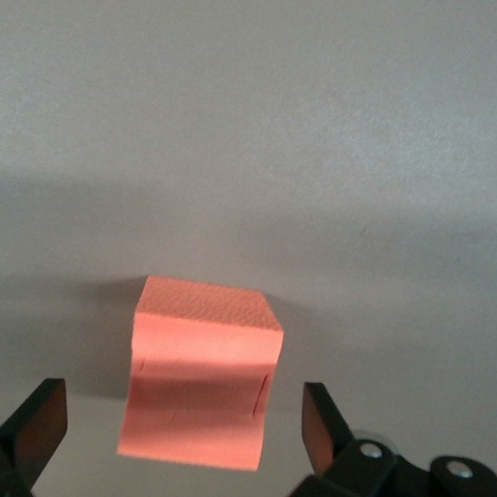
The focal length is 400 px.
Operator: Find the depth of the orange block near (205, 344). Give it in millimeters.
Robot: 150 mm
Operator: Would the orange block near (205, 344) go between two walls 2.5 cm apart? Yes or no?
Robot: no
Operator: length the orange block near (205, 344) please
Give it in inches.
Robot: 3.1 in
